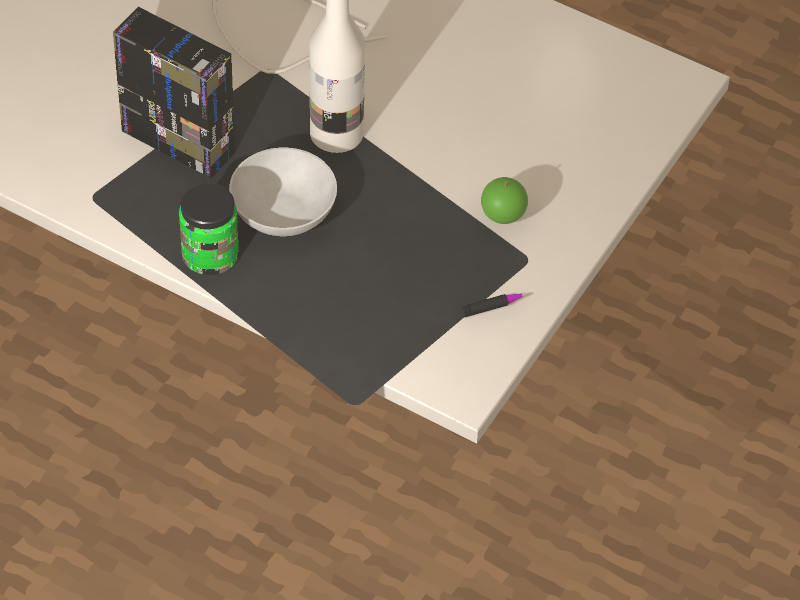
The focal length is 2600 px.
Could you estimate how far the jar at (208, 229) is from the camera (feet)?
11.3 feet
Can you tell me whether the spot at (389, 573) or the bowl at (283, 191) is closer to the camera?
the bowl at (283, 191)
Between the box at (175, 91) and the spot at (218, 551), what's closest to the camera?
the box at (175, 91)
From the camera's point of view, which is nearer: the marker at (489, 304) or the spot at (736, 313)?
the marker at (489, 304)
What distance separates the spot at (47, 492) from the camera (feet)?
14.4 feet
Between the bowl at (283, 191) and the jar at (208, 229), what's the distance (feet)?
0.6 feet
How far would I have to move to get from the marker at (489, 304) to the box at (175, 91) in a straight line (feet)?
1.7 feet
